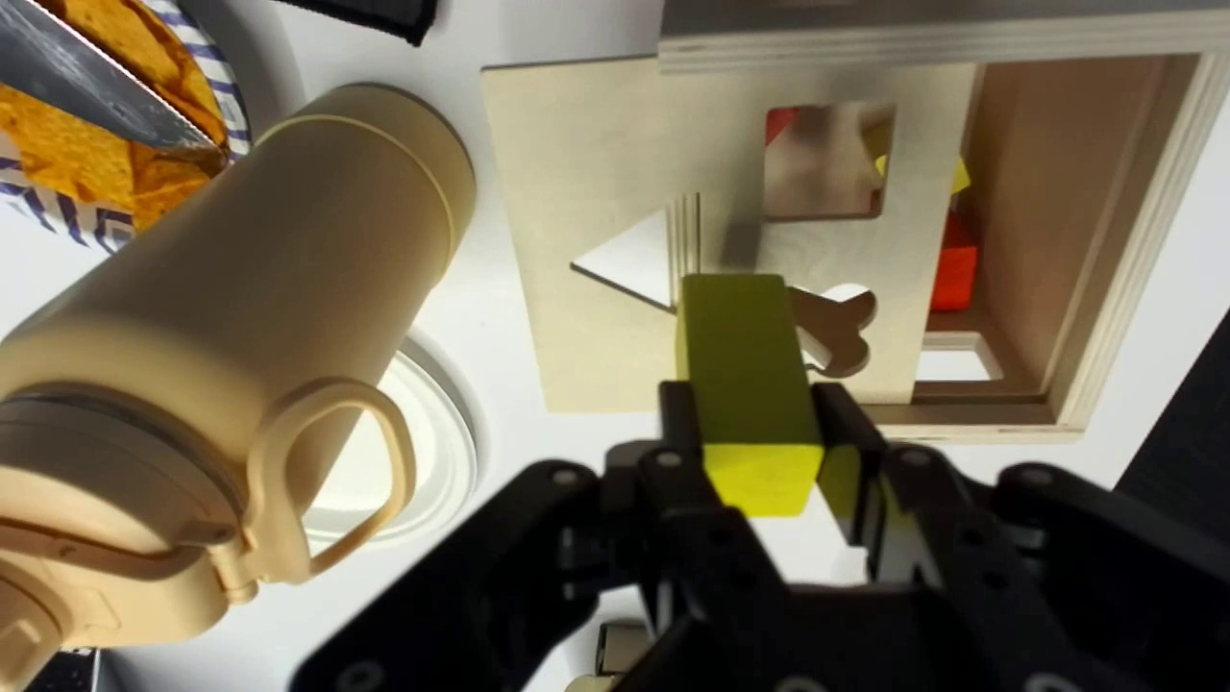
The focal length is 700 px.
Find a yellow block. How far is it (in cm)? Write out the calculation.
Position in the image: (736, 344)
Edge pixels: (696, 405), (806, 380)
Apparent span = √((806 − 696)² + (405 − 380)²) = 113 px
Real span ≈ 2.6 cm
Distance = focal length × real span / apparent span = 700 × 2.6 / 113 = 16.1 cm
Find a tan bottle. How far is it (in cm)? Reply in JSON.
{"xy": [194, 368], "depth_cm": 17.9}
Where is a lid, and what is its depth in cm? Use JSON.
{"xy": [352, 496], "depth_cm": 51.6}
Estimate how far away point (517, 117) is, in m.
0.201
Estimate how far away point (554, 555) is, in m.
0.112
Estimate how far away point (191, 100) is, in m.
0.328
